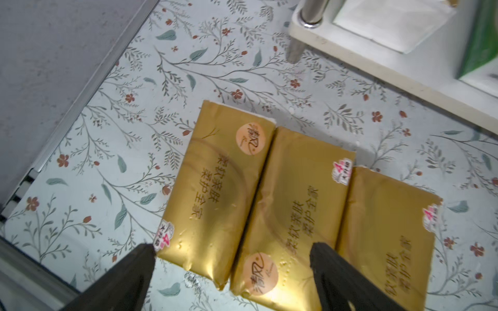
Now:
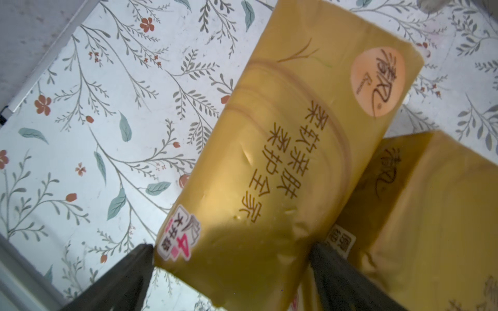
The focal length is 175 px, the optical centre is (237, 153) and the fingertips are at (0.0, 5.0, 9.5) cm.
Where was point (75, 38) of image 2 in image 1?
[83, 114]
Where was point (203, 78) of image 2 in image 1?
[169, 123]
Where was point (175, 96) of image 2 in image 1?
[153, 137]
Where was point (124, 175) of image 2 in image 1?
[124, 195]
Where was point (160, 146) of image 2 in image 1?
[146, 171]
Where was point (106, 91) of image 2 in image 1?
[107, 143]
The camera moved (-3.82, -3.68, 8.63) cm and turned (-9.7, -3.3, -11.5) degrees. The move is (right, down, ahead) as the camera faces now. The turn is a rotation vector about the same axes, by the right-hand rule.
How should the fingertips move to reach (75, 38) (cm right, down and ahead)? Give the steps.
In image 1: (83, 114)
Lens distortion: small
Without the rotation = (83, 114) rotated by (9.7, 3.3, 11.5) degrees = (104, 54)
Shift in x = 104 - 75 = 29 px
Pixels from centre = 104 - 237 = -133 px
Depth = (focal length * move right - pixels from centre * move ahead) / shift = (175 * (-3.82) - (-133) * 8.63) / 29 = (-668.5 - (-1147.79)) / 29 = 479.29 / 29 = 16.5 cm
Right of the camera ~ -15.2 cm
Down from the camera ~ -10.3 cm
Offset = (right, down, depth) - fingertips = (-15.2, -10.3, 16.5) - (0.0, 5.0, 9.5) = (-15.2, -15.3, 7.0) cm
Is that point where the fingertips would close? no
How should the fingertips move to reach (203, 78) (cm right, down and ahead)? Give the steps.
In image 1: (169, 123)
Lens distortion: small
Without the rotation = (169, 123) rotated by (9.7, 3.3, 11.5) degrees = (188, 80)
Shift in x = 188 - 203 = -15 px
Pixels from centre = 188 - 237 = -49 px
Depth = (focal length * move right - pixels from centre * move ahead) / shift = (175 * (-3.82) - (-49) * 8.63) / (-15) = (-668.5 - (-422.87)) / (-15) = -245.63 / (-15) = 16.4 cm
Right of the camera ~ -3.2 cm
Down from the camera ~ -6.6 cm
Offset = (right, down, depth) - fingertips = (-3.2, -6.6, 16.4) - (0.0, 5.0, 9.5) = (-3.2, -11.6, 6.9) cm
Is that point where the fingertips would close? no
